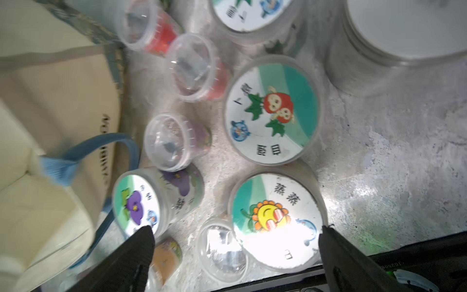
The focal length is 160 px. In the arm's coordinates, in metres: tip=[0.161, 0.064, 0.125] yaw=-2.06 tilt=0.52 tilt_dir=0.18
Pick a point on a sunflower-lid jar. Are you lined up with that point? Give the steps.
Sunflower-lid jar: at (275, 222)
Spot straight below the gripper: (256, 205)
Gap right in the image ≈ 0.017 m
Gap up in the image ≈ -0.010 m
Image right, in the arm's axes = (cos(yaw), sin(yaw)) = (cos(-2.06), sin(-2.06)) = (-0.470, -0.883)
Image up, in the arm's axes = (-sin(yaw), cos(yaw)) = (0.883, -0.470)
Move = gap right × image right + gap up × image up = 0.017 × (-0.470, -0.883) + (-0.010) × (0.883, -0.470) = (-0.017, -0.010) m
Target = tip + move = (0.161, 0.064) + (-0.017, -0.010) = (0.144, 0.054) m
Distance to move = √((-0.017)² + (-0.010)²) = 0.01972 m
Lined up (within 0.02 m)? 0.01972 < 0.02, so yes
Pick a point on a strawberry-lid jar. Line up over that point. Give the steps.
Strawberry-lid jar: at (273, 111)
Spot straight below the gripper: (256, 205)
Gap right in the image ≈ 0.012 m
Gap up in the image ≈ 0.073 m
Image right, in the arm's axes = (cos(yaw), sin(yaw)) = (cos(-2.06), sin(-2.06)) = (-0.470, -0.883)
Image up, in the arm's axes = (-sin(yaw), cos(yaw)) = (0.883, -0.470)
Move = gap right × image right + gap up × image up = 0.012 × (-0.470, -0.883) + 0.073 × (0.883, -0.470) = (0.059, -0.045) m
Target = tip + move = (0.161, 0.064) + (0.059, -0.045) = (0.220, 0.019) m
Distance to move = √(0.059² + (-0.045)²) = 0.074 m
Lined up to begin with (within 0.02 m)? 0.074 ≥ 0.02, so no
